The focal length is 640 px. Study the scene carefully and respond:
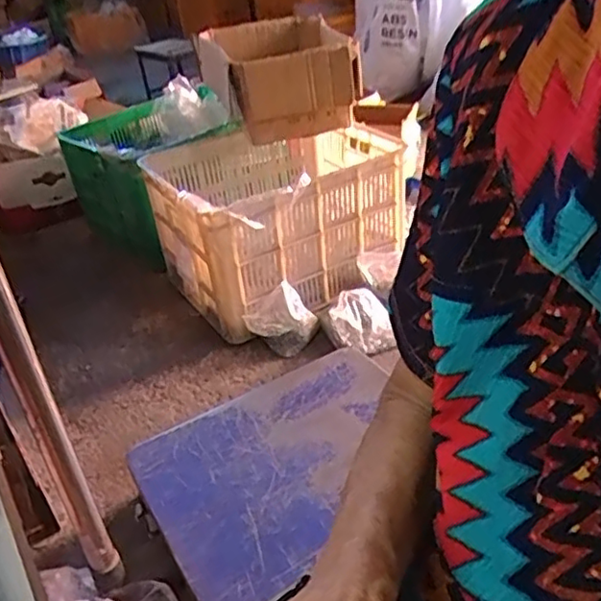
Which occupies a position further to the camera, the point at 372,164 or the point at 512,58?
the point at 372,164

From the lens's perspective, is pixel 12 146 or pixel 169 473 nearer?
pixel 169 473

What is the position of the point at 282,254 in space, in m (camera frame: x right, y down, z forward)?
(-0.044, -0.112, 1.557)

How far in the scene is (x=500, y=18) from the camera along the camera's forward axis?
0.234m

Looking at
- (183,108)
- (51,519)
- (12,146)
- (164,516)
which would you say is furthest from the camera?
(12,146)

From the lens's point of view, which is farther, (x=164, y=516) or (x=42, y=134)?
(x=42, y=134)

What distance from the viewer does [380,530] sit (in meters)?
0.260

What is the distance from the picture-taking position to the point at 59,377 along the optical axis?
1673 mm

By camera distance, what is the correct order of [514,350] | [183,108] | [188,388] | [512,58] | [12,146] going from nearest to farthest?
[512,58], [514,350], [188,388], [183,108], [12,146]

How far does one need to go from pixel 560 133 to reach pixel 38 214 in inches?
104.56

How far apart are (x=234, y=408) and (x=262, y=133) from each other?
766 mm

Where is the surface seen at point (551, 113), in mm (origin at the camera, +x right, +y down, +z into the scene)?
(84, -63, 213)

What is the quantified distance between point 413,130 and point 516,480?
7.055 feet

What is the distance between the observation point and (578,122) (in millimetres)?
199

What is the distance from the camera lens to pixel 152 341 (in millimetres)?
1727

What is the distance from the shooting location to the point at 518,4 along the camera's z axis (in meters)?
0.230

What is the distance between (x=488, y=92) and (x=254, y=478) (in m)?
0.946

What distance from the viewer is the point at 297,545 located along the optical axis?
957 millimetres

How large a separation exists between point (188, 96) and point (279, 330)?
3.372ft

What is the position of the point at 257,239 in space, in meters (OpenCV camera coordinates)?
(-0.100, -0.143, 1.486)

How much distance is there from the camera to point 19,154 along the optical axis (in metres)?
2.470

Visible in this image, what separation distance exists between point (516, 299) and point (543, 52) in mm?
93

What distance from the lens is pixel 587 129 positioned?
0.187 meters
